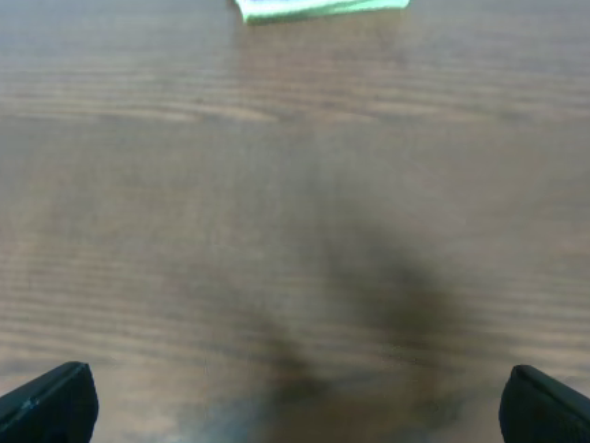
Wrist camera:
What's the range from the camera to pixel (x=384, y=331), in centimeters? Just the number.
23.5

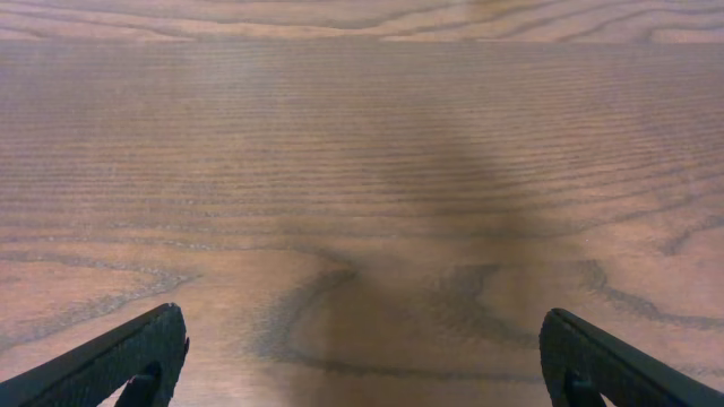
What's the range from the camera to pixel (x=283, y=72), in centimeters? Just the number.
25.7

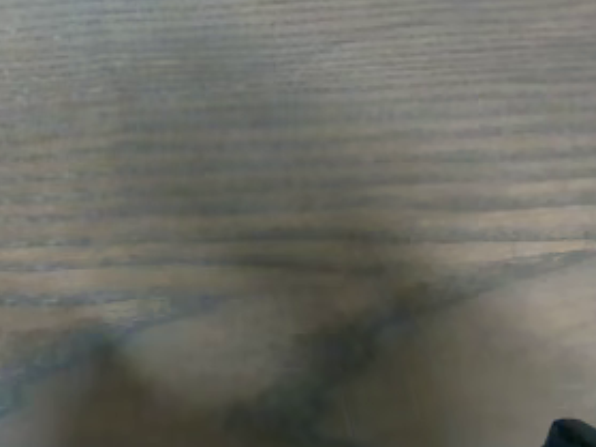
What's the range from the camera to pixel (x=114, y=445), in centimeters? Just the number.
16.6

